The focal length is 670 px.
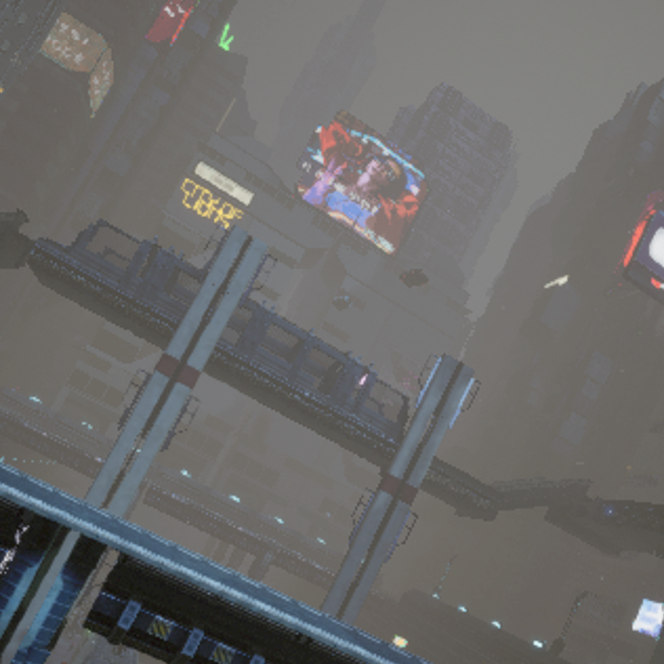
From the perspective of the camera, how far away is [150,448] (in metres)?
35.2

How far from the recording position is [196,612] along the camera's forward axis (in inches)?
486

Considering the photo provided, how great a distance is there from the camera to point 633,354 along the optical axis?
77215mm

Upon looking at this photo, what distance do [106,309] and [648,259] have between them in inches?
1790

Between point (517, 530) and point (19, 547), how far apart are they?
235ft

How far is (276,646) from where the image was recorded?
12.5 metres

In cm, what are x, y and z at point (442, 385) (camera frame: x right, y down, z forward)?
(659, 351, 3993)

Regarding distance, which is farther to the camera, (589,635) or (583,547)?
(583,547)

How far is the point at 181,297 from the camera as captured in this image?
43.5m

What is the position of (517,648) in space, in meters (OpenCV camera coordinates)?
(12.45, 21.19, 41.28)

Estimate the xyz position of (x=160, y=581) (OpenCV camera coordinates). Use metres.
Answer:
(-3.28, 4.82, 12.28)

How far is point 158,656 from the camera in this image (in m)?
12.8

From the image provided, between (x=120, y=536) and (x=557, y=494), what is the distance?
3562 centimetres

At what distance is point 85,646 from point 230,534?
26.6m

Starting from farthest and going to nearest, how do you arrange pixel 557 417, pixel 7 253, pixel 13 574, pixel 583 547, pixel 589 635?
1. pixel 557 417
2. pixel 583 547
3. pixel 589 635
4. pixel 7 253
5. pixel 13 574

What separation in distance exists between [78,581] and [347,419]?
27350 mm

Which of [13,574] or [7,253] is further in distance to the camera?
[7,253]

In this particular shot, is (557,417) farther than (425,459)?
Yes

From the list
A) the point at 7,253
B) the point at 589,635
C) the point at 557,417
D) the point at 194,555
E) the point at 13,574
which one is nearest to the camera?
the point at 13,574

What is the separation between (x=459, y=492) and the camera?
40505 mm

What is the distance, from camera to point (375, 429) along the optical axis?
130 ft

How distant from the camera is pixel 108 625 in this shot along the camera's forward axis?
12552mm

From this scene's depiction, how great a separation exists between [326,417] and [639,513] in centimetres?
1973
